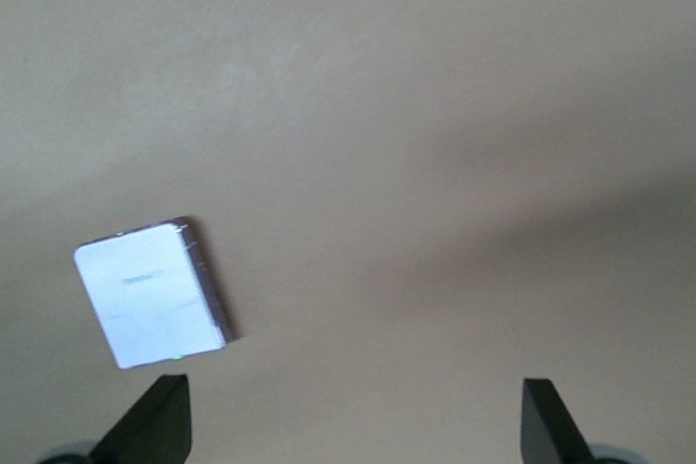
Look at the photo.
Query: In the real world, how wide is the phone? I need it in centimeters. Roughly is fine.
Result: 8cm
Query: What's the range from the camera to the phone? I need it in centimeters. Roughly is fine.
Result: 34cm
